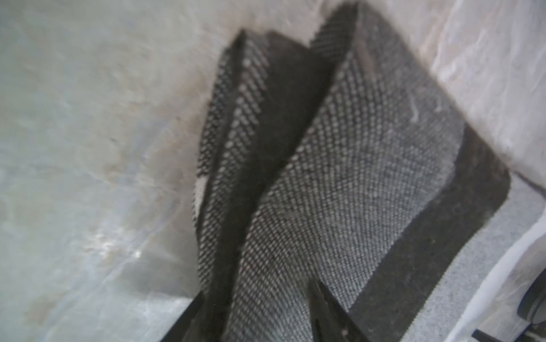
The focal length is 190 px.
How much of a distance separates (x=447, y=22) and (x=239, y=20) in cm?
10.0

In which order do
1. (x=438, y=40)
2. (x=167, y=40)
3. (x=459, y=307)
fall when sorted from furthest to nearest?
(x=459, y=307) → (x=438, y=40) → (x=167, y=40)

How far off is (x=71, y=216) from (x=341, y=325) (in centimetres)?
9.6

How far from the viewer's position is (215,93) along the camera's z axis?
67 millimetres

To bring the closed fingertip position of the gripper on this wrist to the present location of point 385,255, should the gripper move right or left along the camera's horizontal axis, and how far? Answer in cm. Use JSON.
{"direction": "right", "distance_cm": 7.2}

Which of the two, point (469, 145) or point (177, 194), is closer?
point (177, 194)

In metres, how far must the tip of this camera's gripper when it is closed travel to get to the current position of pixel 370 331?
0.090

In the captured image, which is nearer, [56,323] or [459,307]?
[56,323]

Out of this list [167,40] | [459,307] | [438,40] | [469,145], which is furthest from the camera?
[459,307]

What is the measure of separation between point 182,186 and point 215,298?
0.045m

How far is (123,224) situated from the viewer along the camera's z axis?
0.070 m

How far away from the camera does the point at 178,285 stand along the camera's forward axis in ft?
0.277

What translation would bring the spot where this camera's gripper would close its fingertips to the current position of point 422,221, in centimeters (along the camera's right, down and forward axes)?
(9.5, -2.4, 2.2)

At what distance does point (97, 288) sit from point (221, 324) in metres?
0.050

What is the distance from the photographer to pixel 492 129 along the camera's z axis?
0.408ft

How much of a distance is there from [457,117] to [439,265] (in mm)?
102

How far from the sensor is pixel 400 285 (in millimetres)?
131

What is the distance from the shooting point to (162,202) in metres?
0.072

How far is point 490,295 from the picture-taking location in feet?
0.731

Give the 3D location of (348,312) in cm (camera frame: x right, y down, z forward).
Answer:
(4.7, 7.6, 11.3)

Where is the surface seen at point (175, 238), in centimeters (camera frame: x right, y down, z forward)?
(-3.8, 2.4, 7.7)

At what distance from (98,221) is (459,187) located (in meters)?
0.190

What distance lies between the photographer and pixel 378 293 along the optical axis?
0.399 feet

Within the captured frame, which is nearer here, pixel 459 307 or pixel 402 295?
pixel 402 295

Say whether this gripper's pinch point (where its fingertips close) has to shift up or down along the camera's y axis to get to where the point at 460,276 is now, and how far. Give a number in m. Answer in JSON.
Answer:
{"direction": "down", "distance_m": 0.031}

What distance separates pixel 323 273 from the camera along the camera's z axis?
10.0 cm

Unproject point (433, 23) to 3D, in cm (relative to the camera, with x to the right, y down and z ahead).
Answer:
(7.6, -6.5, 8.8)
